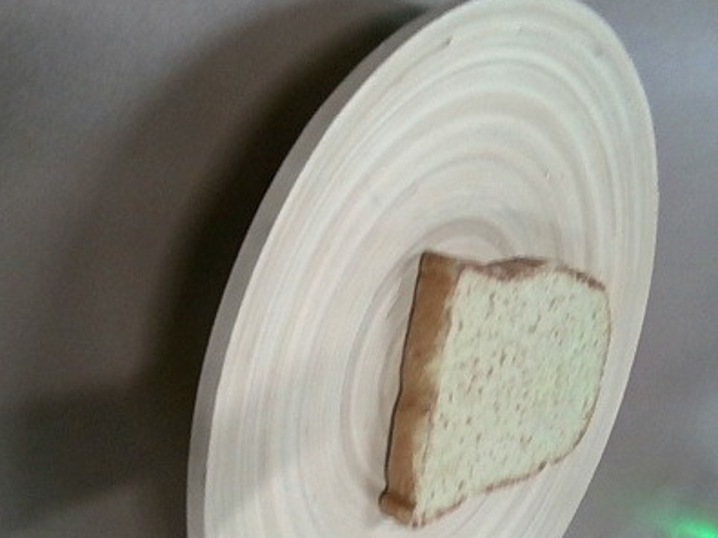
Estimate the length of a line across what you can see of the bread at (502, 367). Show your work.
Actual span ≈ 11.1 cm
Edge pixels: (482, 491), (520, 258)
Span in pixels = √((520 - 482)² + (491 - 258)²) = 236 px
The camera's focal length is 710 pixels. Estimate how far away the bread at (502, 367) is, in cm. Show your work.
Distance = focal length × actual span / span in pixels = 710 × 11.1 / 236 = 33.4 cm
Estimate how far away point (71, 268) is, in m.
0.193
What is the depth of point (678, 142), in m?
0.494
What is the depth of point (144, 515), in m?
0.239
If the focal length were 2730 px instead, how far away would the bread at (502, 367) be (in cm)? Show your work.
Distance = focal length × actual span / span in pixels = 2730 × 11.1 / 236 = 128.4 cm
